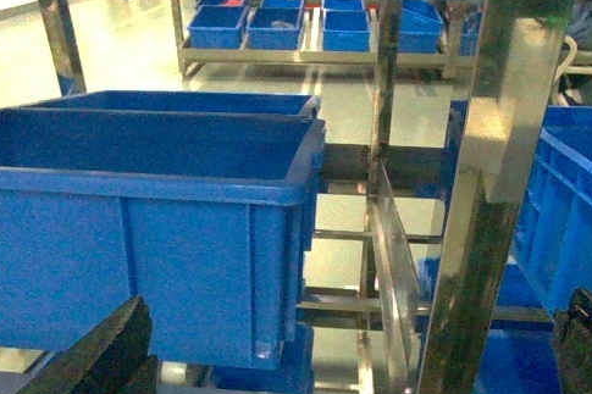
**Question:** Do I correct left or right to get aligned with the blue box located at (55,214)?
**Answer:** left

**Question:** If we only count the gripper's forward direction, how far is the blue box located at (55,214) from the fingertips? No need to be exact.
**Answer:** approx. 262 mm

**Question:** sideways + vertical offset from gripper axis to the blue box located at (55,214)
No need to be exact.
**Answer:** 212 mm left; 137 mm down

